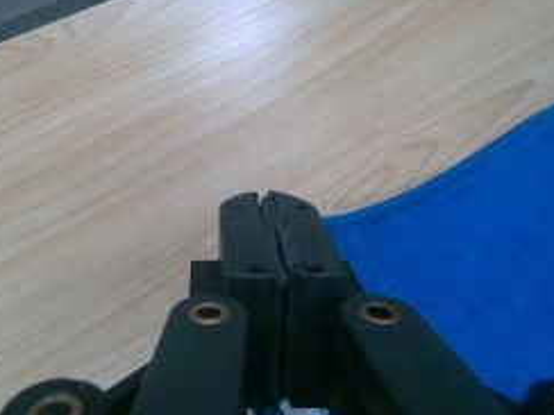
camera distance pixel (x=348, y=155) minus pixel (x=309, y=302) = 14.8 centimeters.
pixel (x=334, y=189) camera depth = 21.8 centimeters.
pixel (x=255, y=114) camera depth = 24.0 centimeters.
nearer of pixel (x=380, y=336) and pixel (x=269, y=55) = Pixel (x=380, y=336).
pixel (x=73, y=305) depth from viewpoint = 17.8 centimeters.
estimated 3D distance, pixel (x=380, y=336) to pixel (x=348, y=155) = 16.7 centimeters.
